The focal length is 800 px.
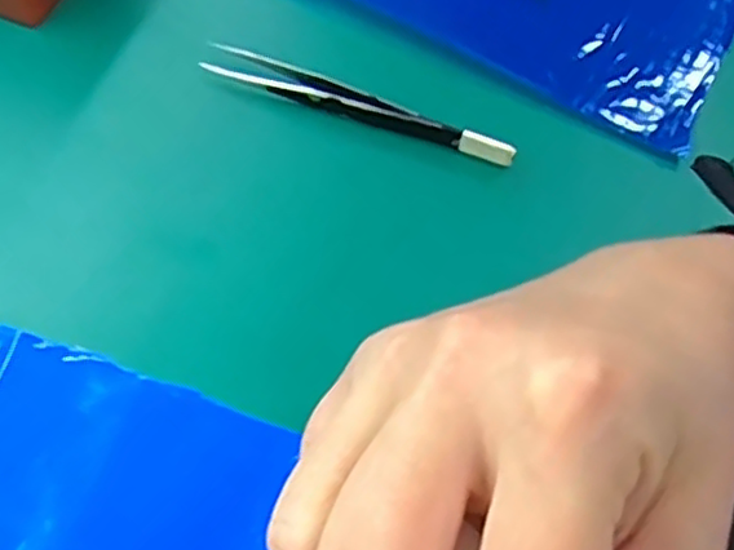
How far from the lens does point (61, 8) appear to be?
13.36 inches

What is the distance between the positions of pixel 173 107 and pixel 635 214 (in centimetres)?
18.9

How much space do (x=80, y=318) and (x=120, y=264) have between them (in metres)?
0.024

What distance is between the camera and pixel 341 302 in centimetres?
29.1

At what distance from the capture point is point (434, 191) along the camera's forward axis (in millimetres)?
313

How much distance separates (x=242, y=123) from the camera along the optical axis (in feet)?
1.028

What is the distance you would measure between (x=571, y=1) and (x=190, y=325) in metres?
0.228

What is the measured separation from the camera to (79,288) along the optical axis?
0.277m

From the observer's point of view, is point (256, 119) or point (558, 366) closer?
point (558, 366)

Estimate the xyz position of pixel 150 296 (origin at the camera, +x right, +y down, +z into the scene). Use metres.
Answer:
(-0.075, 0.007, 0.278)

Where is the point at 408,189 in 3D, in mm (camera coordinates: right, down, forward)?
(16, -34, 311)

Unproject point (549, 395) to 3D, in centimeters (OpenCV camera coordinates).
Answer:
(2.9, 1.9, 12.4)

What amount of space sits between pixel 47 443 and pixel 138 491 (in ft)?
0.108

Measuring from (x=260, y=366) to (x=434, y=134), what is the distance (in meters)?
0.115

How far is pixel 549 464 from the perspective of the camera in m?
0.122

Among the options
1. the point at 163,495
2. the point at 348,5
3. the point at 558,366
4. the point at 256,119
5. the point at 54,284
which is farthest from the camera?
the point at 348,5

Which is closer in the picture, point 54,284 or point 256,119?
point 54,284

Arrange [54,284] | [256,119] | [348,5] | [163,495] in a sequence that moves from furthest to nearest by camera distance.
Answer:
[348,5] → [256,119] → [54,284] → [163,495]

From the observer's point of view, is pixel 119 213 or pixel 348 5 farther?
pixel 348 5

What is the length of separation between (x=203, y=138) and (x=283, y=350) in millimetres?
93

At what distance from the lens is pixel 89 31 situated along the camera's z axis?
0.335 meters

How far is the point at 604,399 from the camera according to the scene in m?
0.125

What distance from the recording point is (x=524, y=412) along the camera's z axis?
0.125 meters
